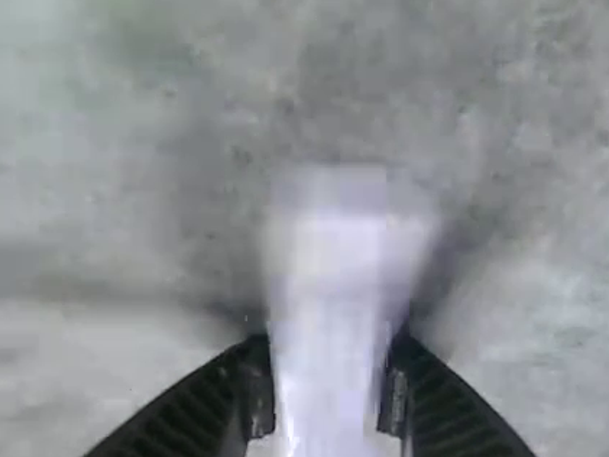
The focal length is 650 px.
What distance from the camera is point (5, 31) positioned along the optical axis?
3.17 inches

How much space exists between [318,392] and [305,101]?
61 mm

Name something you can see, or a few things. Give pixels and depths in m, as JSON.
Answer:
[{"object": "small white block", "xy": [329, 324], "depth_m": 0.116}]

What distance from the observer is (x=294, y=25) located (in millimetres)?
85

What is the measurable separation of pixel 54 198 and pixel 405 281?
5.9 centimetres

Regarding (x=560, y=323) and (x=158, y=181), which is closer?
(x=158, y=181)

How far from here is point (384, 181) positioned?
10.3 centimetres

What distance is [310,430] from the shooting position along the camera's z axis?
0.433 ft

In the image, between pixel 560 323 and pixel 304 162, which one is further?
pixel 560 323

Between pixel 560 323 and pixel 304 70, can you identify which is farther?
pixel 560 323

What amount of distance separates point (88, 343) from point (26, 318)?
1.1 cm

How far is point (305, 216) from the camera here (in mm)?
104

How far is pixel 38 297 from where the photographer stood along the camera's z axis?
0.348 ft

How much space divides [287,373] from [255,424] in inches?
0.42

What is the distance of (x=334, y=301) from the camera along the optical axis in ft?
0.370

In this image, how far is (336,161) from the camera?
99 mm

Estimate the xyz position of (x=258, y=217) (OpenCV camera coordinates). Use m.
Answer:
(-0.007, -0.002, 0.103)

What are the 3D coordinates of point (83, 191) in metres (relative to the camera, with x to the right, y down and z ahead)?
(-0.032, -0.005, 0.096)
